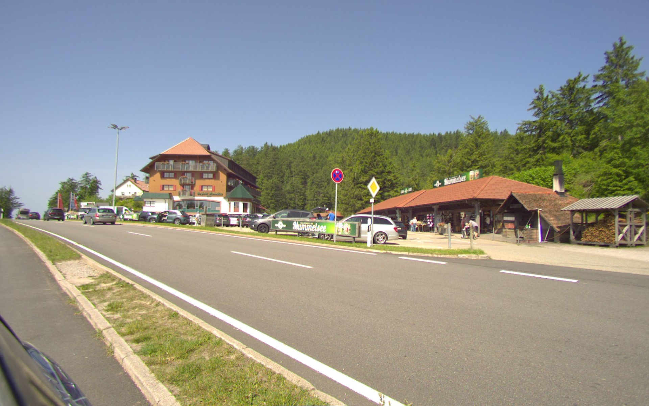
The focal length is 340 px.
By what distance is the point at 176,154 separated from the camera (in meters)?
77.8

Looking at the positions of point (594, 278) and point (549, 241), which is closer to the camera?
point (594, 278)

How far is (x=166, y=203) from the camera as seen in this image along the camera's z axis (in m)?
77.5

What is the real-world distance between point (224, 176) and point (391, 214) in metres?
44.1

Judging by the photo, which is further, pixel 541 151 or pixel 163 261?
pixel 541 151

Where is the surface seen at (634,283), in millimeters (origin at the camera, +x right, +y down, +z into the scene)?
(6611, 1656, 7075)

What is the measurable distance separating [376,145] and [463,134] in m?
17.7

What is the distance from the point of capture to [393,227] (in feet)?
55.5

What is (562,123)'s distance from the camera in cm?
5417

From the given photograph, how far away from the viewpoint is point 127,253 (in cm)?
1091

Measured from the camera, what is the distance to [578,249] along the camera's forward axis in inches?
744

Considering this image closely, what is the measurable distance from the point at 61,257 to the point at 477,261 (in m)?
12.0

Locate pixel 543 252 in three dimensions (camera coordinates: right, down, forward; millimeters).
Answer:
(11067, 2431, 16650)

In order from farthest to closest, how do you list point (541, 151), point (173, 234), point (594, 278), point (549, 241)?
point (541, 151) → point (549, 241) → point (173, 234) → point (594, 278)

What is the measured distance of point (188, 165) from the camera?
77163 millimetres

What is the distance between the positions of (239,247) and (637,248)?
21.7 m

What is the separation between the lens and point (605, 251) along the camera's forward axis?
17869mm

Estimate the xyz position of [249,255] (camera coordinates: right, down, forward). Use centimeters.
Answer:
(-218, 164, 1058)

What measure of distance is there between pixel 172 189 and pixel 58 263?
246 feet

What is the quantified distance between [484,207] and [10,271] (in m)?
31.6

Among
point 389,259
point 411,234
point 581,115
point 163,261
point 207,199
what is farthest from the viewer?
point 207,199

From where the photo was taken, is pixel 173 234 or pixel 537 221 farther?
pixel 537 221

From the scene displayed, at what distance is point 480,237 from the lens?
28.3 meters
